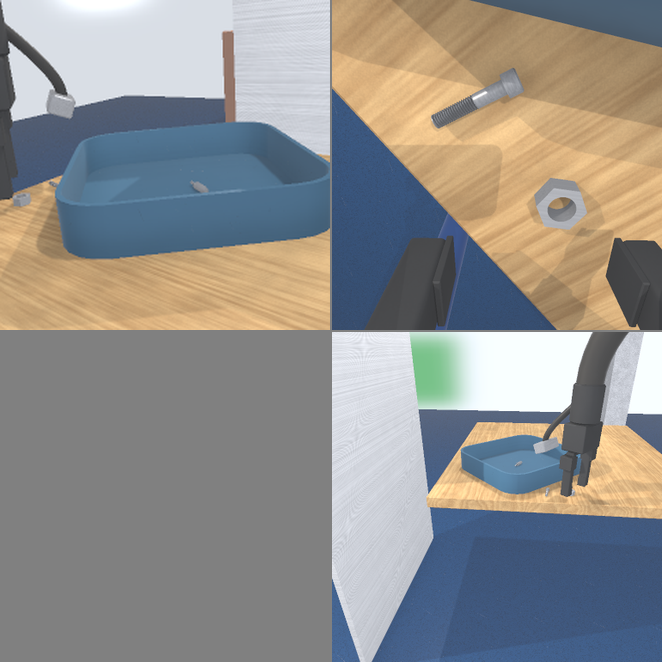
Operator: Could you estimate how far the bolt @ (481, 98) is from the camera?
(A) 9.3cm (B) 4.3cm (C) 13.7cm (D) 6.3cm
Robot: (A)
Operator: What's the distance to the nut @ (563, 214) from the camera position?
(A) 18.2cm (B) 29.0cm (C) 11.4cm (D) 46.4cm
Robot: (C)
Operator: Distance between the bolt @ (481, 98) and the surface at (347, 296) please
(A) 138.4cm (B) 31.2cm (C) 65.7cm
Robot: (A)
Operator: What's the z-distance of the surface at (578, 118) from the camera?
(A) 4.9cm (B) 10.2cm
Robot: (B)
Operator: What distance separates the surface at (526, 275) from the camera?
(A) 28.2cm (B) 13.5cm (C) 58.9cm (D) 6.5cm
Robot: (B)
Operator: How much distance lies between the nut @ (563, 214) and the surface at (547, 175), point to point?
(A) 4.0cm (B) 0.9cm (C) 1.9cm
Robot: (C)
